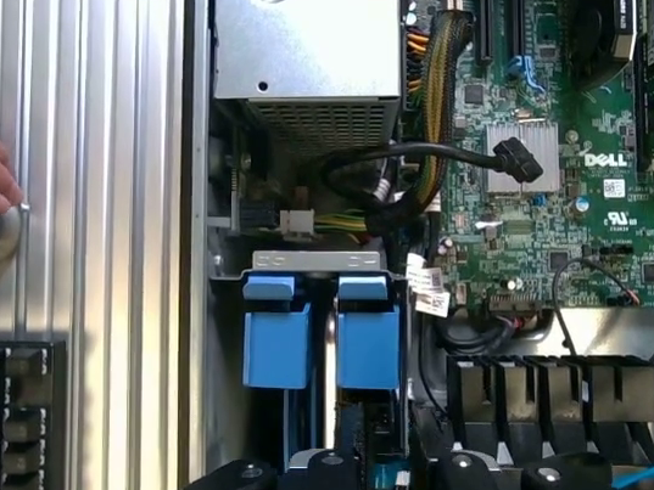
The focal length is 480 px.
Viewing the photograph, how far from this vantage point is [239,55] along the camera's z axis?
0.530 ft

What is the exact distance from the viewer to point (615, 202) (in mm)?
294

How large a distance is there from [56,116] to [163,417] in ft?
0.74

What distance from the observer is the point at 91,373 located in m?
0.34

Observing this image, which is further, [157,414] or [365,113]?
[157,414]

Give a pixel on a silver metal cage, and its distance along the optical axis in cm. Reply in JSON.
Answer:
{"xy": [306, 46], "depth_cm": 16.0}

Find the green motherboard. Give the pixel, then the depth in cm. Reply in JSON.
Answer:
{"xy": [568, 148], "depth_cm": 29.7}

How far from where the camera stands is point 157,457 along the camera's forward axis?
1.085 feet

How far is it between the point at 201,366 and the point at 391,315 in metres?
0.07

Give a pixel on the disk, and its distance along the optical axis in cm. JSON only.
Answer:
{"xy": [368, 350], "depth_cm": 16.5}

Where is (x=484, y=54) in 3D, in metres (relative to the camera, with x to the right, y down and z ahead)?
(0.099, -0.120, 0.294)

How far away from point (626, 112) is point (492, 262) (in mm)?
130

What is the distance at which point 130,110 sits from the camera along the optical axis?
342 mm

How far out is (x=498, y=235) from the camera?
29.7cm

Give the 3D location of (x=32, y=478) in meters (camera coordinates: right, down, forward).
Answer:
(-0.183, 0.145, 0.304)

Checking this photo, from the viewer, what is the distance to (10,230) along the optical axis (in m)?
0.33

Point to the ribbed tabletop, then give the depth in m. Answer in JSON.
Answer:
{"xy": [94, 124], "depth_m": 0.343}

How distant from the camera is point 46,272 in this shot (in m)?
0.34

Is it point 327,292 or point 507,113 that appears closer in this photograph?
point 327,292

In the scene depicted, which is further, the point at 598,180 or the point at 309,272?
the point at 598,180

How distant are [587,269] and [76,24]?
1.276 ft
